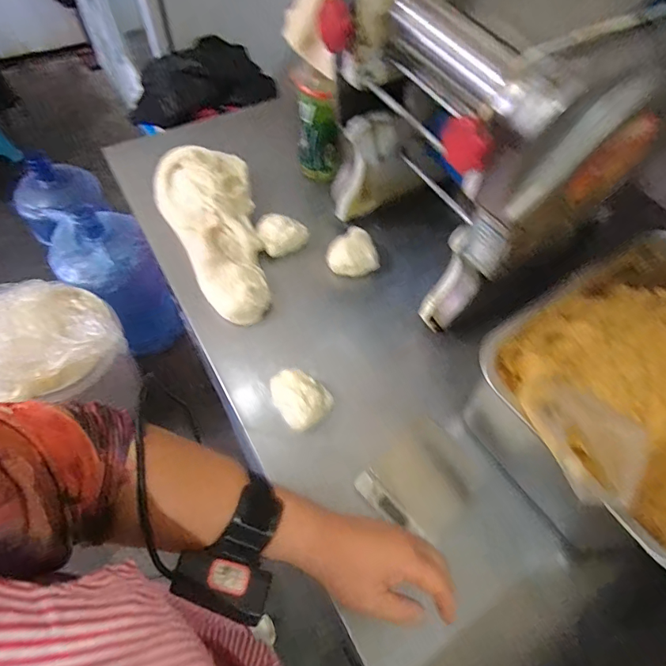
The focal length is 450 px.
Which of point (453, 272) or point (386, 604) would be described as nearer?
point (386, 604)

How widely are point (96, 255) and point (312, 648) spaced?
1121mm

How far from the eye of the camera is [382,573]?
1.151 feet

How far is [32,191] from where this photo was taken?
1349 mm

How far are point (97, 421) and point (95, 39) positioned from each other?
2.605 meters

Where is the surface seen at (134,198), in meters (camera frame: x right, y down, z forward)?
(-0.385, -0.260, 0.875)

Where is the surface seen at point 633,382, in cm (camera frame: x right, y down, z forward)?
(33.8, 5.5, 50.6)

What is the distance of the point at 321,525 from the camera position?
0.360 m

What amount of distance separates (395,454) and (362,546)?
49.7 centimetres

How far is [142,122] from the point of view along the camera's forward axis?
3.989ft

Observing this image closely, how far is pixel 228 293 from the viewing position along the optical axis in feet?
2.057

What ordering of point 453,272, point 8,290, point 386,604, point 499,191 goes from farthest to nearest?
point 8,290
point 453,272
point 499,191
point 386,604

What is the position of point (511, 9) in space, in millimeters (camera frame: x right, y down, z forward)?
(206, -374, 521)

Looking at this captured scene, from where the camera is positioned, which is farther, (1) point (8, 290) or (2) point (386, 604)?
(1) point (8, 290)

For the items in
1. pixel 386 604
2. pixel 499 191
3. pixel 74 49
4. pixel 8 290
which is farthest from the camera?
pixel 74 49

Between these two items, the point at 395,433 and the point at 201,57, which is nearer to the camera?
the point at 395,433

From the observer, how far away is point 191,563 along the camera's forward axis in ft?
1.092

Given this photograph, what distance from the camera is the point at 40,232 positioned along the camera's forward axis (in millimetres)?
1414

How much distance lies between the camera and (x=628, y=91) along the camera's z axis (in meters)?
0.346

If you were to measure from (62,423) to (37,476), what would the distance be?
0.204ft

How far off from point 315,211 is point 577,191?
47.6 cm

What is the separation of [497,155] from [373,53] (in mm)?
216

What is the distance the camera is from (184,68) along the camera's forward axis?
1.127 metres
